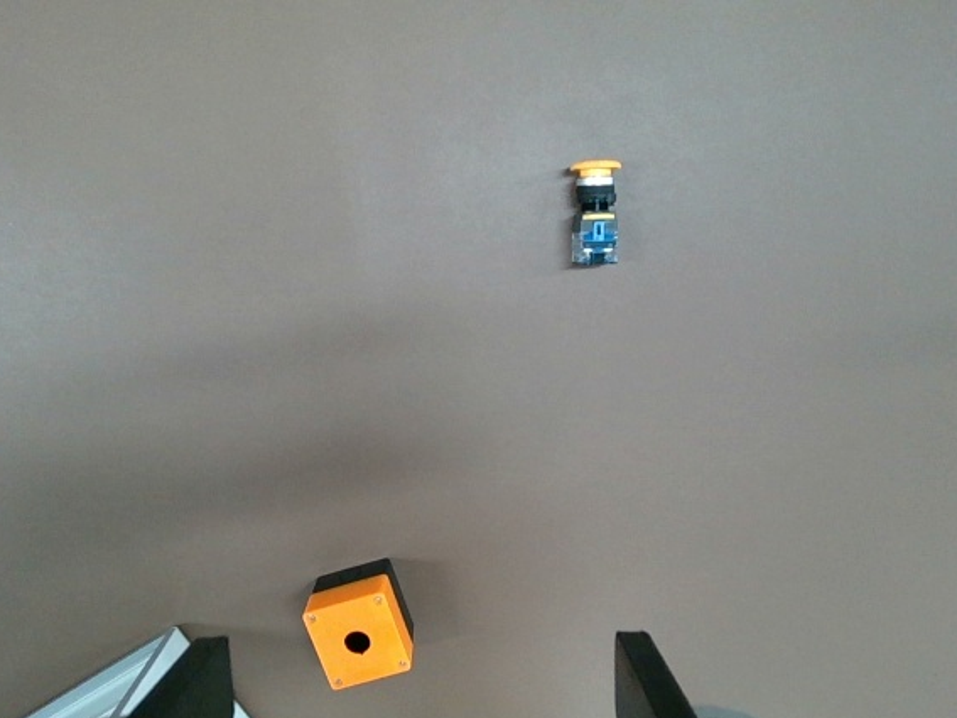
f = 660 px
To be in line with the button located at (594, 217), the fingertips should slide 4.5 inches to the right.
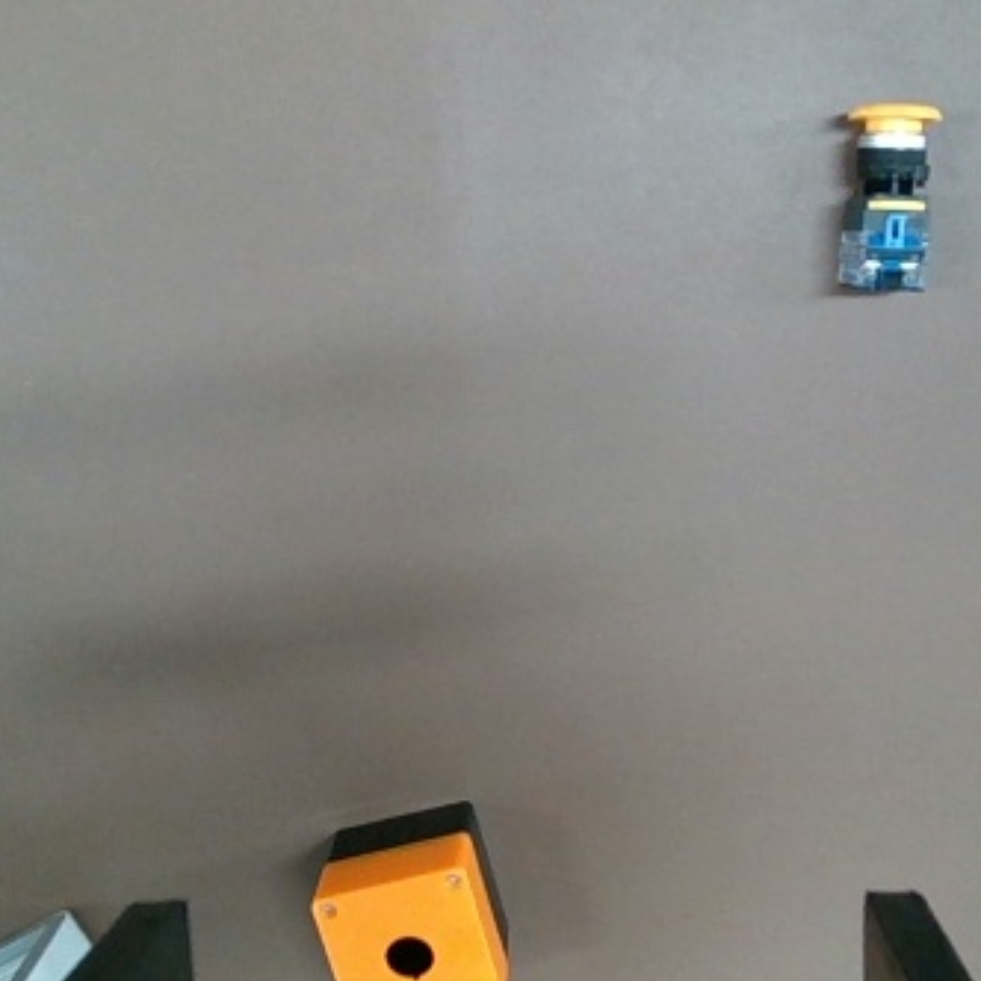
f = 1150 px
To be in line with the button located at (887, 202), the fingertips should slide 5.3 inches to the right.
